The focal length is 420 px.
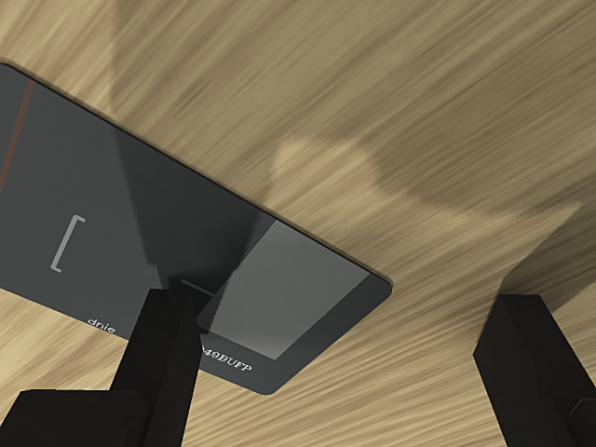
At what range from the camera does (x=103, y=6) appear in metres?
0.061

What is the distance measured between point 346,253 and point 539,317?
0.041 m

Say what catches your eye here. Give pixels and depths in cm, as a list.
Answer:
- card [161, 231]: 8.5 cm

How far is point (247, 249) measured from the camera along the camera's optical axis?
87mm

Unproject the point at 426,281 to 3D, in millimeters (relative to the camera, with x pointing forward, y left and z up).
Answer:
(91, -28, -13)

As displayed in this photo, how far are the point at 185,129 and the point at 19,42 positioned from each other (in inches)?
1.09

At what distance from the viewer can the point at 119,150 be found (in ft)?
0.243

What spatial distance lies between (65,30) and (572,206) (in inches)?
3.65

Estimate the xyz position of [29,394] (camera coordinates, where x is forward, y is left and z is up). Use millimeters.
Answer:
(64, 42, -26)

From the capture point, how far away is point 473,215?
0.081 meters

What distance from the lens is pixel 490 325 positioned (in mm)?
93

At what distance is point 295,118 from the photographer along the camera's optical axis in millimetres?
70

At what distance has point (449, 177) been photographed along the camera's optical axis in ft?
0.249

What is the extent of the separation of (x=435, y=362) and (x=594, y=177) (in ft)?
0.191

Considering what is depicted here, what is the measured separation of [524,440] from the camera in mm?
79
